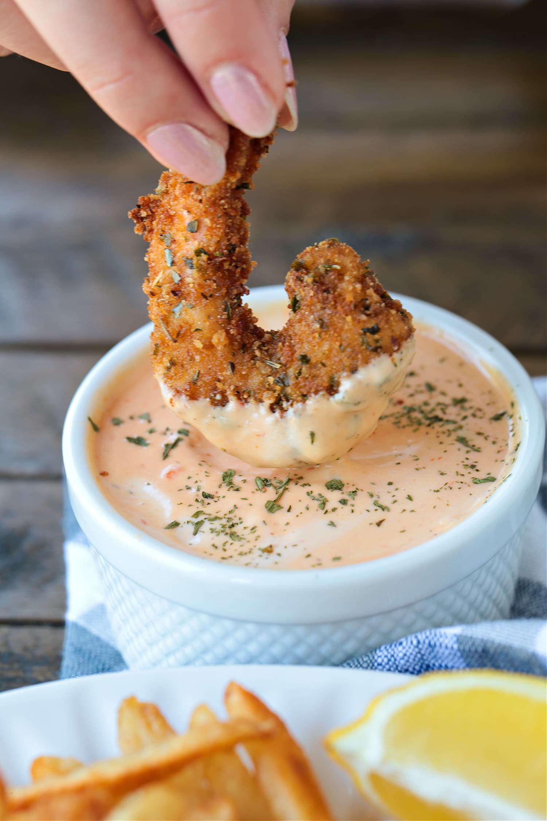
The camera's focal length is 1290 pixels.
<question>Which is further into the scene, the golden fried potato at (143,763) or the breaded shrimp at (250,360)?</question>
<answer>The breaded shrimp</answer>
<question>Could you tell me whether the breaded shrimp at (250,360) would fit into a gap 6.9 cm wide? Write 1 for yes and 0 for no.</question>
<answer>1</answer>
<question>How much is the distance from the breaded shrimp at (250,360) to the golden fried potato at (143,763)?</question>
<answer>Around 8.0 cm</answer>
